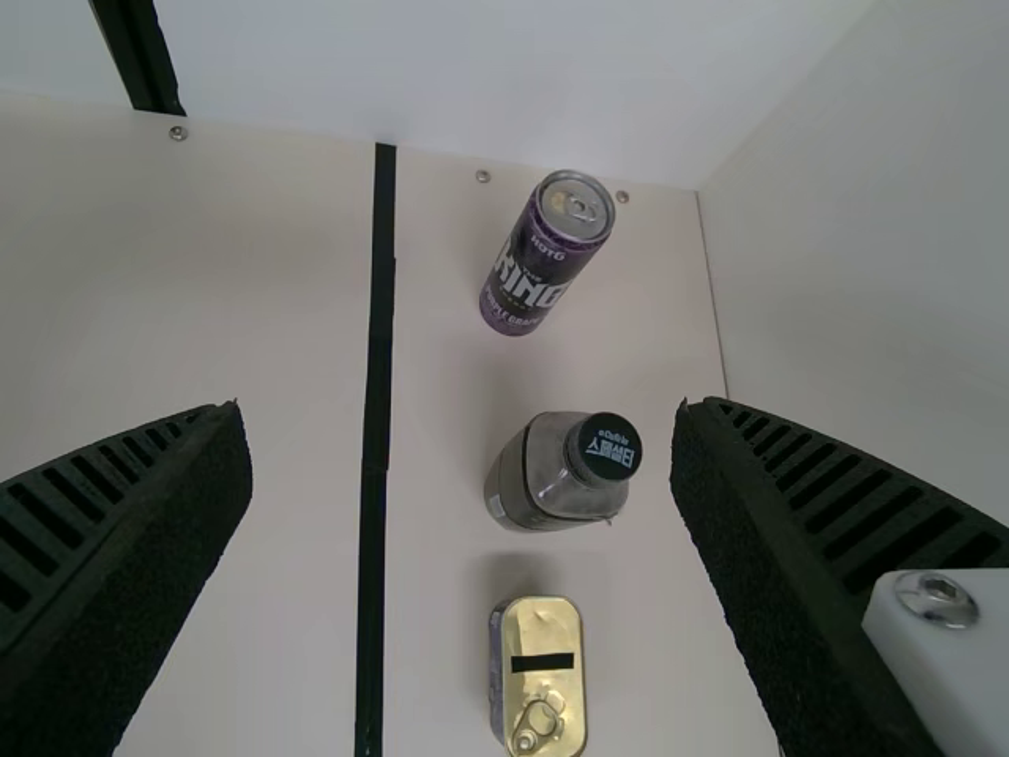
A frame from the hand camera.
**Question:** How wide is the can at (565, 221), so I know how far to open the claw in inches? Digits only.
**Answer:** 2.0

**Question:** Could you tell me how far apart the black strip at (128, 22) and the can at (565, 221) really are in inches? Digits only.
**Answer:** 13.4

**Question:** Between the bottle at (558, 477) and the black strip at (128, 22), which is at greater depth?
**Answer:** black strip

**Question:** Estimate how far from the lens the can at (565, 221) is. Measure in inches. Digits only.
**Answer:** 15.5

